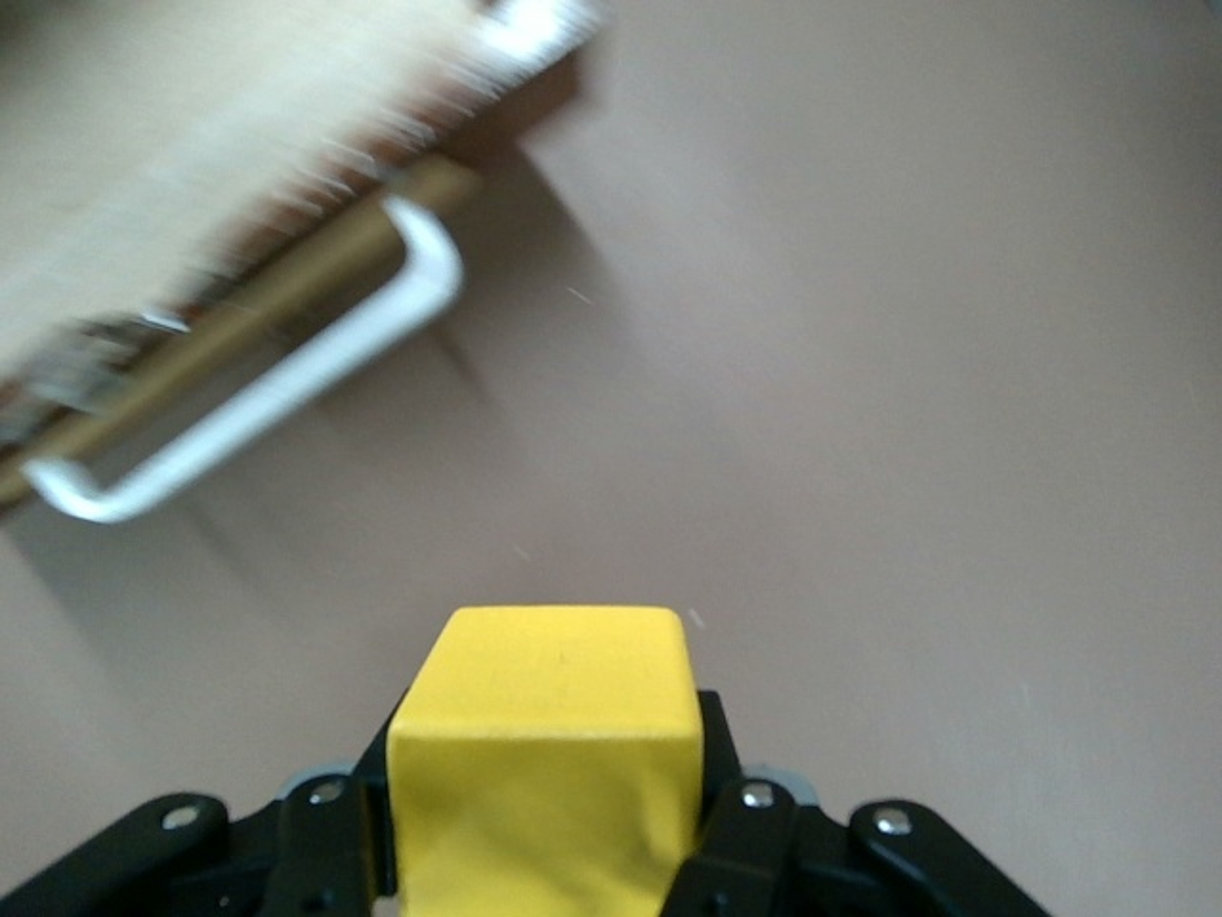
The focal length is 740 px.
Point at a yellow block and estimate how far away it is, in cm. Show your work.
Pixel: (545, 746)
Opposite edges: (388, 762), (701, 762)
Size in pixels = 701 - 388 = 313 px
True size ≈ 4.6 cm
Depth = focal length * true size / size in pixels = 740 * 4.6 / 313 = 10.9 cm
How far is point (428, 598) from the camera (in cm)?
40.7
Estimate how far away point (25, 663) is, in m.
0.410
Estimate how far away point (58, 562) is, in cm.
40.8
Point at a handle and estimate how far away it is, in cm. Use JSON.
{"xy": [426, 285], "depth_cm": 24.5}
